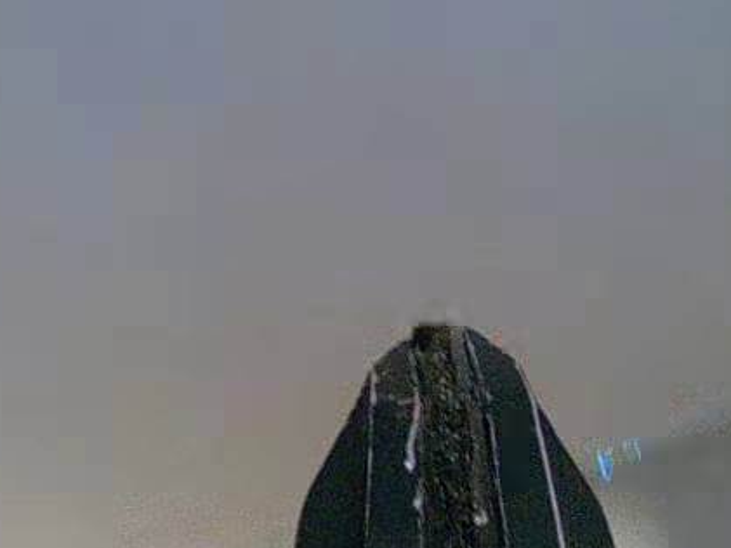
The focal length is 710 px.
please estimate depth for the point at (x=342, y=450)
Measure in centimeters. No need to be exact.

It's 8 centimeters away.

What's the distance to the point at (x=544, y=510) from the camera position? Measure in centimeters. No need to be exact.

Depth: 7 centimeters.

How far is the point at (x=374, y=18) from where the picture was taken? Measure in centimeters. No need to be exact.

The point at (x=374, y=18) sits about 17 centimeters away.

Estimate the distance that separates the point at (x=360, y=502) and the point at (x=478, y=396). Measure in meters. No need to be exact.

The distance is about 0.02 meters.

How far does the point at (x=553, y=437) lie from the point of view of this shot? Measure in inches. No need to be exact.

It's roughly 3 inches from the lens.

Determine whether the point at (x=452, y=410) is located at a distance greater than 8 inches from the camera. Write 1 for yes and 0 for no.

0

